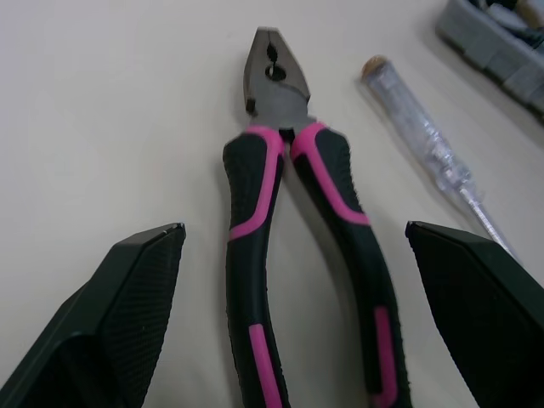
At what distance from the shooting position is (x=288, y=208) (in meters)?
0.124

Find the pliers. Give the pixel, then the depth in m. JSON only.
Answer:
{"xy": [269, 127], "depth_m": 0.127}

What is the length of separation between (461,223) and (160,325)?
0.394ft

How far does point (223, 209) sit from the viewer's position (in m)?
0.119

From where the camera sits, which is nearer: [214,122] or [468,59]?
[214,122]

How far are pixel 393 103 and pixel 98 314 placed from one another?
0.147 metres

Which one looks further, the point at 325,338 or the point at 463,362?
the point at 325,338

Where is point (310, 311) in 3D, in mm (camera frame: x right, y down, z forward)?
(13, 34, 107)

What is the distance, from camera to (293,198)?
128 mm

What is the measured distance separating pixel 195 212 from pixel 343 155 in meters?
0.058

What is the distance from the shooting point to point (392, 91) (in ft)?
0.517

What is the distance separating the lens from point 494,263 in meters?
0.066

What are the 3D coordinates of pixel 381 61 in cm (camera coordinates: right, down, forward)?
(5.5, -7.0, 16.3)

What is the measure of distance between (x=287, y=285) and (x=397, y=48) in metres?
0.140

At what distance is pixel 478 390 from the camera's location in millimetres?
68

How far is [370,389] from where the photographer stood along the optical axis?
0.302ft

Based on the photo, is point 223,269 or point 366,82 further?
point 366,82

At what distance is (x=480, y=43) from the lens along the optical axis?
0.171m
